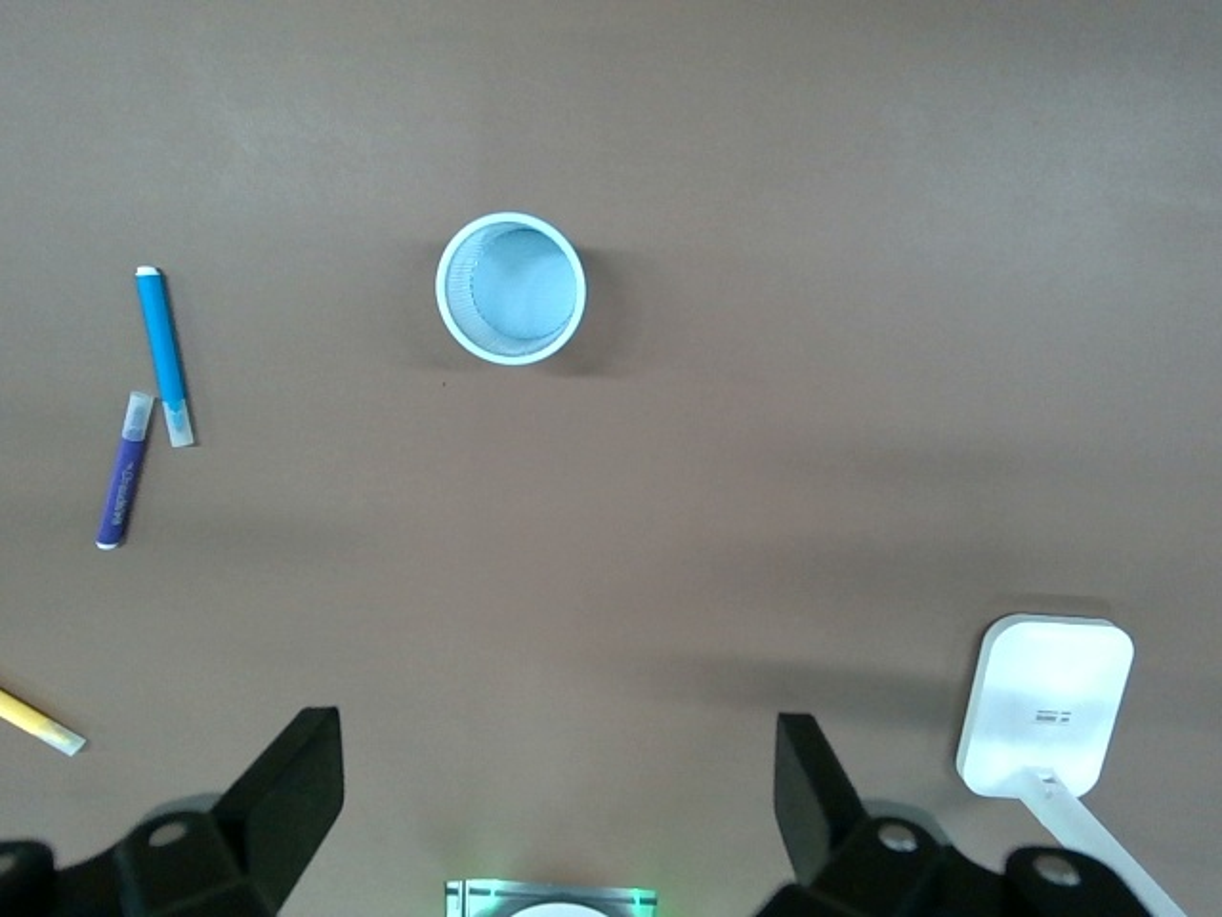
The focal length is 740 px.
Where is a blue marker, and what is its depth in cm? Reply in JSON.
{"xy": [165, 352], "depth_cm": 53.9}
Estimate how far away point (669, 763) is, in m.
0.641
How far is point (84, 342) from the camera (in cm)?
54.7
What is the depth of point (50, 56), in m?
0.497
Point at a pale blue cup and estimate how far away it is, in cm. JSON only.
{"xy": [510, 287], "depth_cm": 53.3}
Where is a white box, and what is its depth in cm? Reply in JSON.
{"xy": [1049, 705], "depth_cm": 60.5}
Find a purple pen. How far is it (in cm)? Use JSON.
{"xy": [125, 493], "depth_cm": 57.0}
